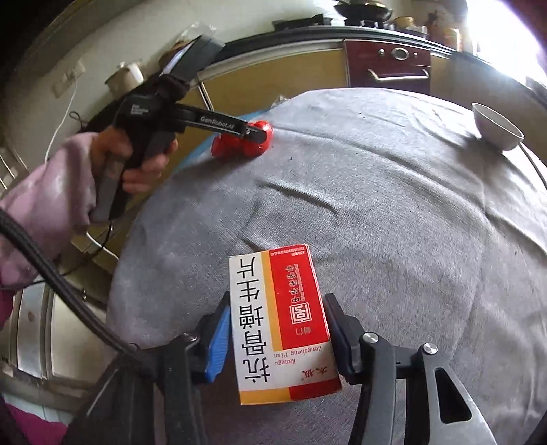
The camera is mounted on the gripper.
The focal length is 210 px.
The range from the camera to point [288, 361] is 3.3 inches.
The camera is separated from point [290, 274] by 4.3 inches.
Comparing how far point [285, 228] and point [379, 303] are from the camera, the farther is point [285, 228].
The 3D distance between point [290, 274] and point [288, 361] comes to 1.8 inches.
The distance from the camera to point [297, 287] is 4.1 inches.
